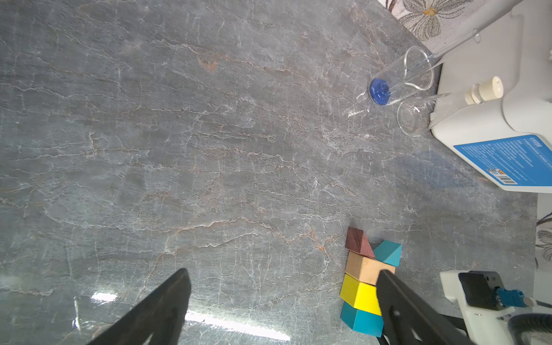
Left of the end effector or right of it, where's the maroon triangle?
[1] left
[2] right
Answer:
[2]
The maroon triangle: how far in front of the fingers, along the direction the hand points?
[1] 3.1 inches
[2] 2.0 inches
[3] 4.9 inches
Answer:
[3]
